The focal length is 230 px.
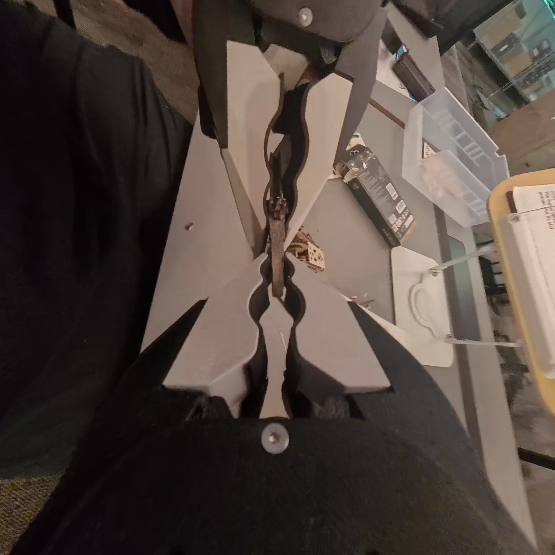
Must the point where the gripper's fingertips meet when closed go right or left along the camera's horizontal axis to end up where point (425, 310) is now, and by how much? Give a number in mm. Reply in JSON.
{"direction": "right", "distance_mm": 286}

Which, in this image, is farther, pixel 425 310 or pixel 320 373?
pixel 425 310

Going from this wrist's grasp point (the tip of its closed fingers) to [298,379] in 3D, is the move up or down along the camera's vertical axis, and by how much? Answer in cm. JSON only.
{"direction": "down", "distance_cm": 4.7}

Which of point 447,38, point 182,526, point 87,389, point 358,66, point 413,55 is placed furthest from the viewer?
point 447,38

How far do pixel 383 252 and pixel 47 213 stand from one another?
475 mm

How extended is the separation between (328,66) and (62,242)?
0.251m

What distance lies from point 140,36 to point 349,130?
1.589 meters

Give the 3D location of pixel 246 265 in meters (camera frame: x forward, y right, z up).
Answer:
(0.309, -0.041, 0.016)

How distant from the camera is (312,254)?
32.2 cm

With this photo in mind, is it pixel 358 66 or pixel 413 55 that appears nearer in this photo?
pixel 358 66

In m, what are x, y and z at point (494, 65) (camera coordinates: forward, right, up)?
(3.807, 3.547, 3.462)

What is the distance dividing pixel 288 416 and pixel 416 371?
263mm

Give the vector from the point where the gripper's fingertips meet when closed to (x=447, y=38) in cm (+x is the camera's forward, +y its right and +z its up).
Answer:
(88.7, 75.6, 105.2)

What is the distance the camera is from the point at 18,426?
0.190 metres

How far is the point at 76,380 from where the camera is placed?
0.685ft

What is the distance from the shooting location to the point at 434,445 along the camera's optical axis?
52 millimetres

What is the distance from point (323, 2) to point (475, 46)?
5.827 meters

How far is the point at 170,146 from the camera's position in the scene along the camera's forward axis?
0.980 feet

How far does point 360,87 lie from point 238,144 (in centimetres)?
7.2

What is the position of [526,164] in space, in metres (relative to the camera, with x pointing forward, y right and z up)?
(2.537, 2.716, 1.227)

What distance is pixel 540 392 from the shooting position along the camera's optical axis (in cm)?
28.4

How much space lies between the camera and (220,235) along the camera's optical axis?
11.87 inches

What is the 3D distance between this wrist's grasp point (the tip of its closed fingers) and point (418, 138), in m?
0.578

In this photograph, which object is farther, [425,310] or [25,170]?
[425,310]

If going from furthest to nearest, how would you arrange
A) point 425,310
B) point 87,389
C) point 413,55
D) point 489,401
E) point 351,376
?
point 413,55 → point 489,401 → point 425,310 → point 87,389 → point 351,376

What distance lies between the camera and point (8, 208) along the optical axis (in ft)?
0.571

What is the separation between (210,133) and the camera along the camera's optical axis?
13.6 centimetres
